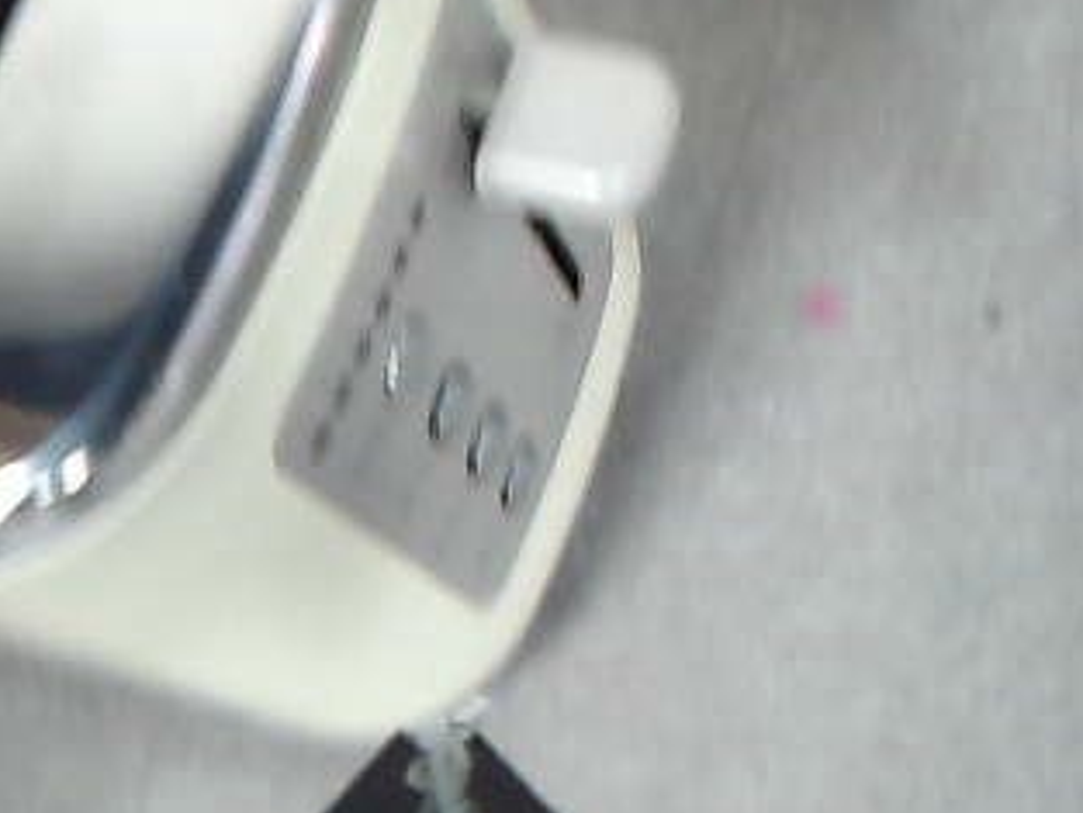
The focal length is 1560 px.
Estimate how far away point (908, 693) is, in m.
0.332
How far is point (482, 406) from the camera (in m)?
0.278
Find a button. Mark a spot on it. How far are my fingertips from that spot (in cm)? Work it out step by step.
Where the fingertips would meet: pixel (461, 762), depth ≈ 13.4 cm
Button: pixel (576, 129), depth ≈ 23.8 cm
Forward = object depth - fingertip depth = 23.8 - 13.4 = 10.4 cm
Right of the fingertips ≈ 1.7 cm
Down from the fingertips ≈ -7.7 cm
Distance = √(forward² + right² + down²) = √(10.4² + 1.7² + (-7.7)²) = 13.1 cm
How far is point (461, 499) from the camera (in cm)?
28.2
